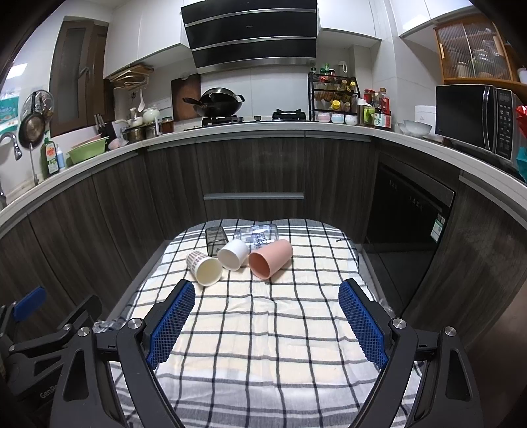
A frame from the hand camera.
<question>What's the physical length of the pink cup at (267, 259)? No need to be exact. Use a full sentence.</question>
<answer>In the real world, the longest dimension of the pink cup at (267, 259) is about 12 centimetres.</answer>
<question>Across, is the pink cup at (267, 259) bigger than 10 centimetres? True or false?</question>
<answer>False.</answer>
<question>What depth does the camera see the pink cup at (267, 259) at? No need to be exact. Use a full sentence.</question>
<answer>From where the picture was taken, the pink cup at (267, 259) is about 46 centimetres away.</answer>
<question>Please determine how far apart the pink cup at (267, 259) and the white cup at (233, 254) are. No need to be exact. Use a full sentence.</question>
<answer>The 3D distance between the pink cup at (267, 259) and the white cup at (233, 254) comes to 9 centimetres.</answer>
